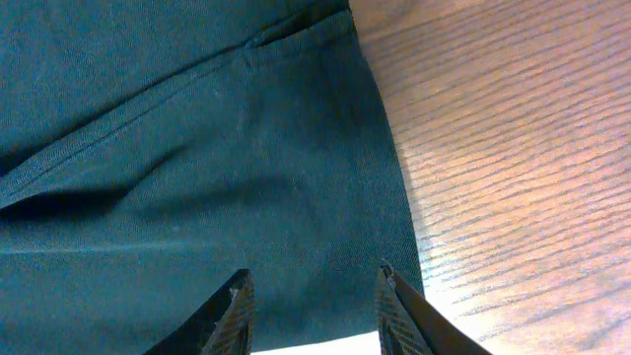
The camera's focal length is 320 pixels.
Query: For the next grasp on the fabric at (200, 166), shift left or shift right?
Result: Left
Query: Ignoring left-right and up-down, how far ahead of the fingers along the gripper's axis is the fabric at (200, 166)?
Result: 0.074 m
